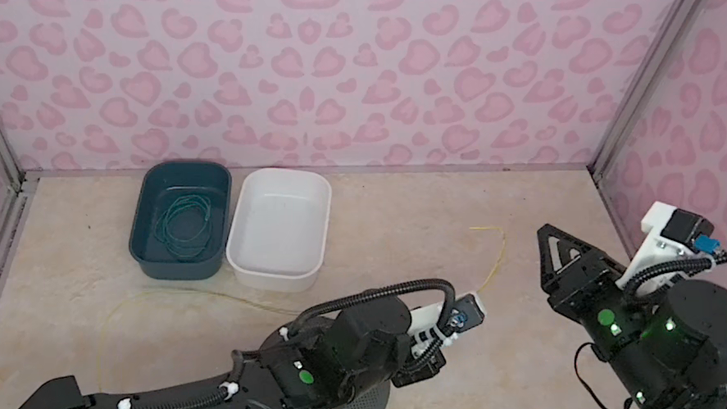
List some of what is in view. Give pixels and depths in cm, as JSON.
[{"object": "white plastic tray", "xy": [279, 226], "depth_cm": 116.0}, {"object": "dark teal plastic bin", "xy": [181, 227], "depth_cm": 116.3}, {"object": "green cable", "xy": [187, 250], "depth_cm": 109.3}]
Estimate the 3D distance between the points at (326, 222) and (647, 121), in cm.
62.6
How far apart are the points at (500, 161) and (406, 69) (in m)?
0.321
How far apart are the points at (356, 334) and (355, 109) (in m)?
0.673
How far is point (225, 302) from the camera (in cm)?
105.4
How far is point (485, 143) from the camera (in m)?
1.222
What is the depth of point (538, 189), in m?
1.208
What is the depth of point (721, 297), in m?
0.484
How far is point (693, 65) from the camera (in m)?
1.007
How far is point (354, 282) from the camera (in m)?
1.065
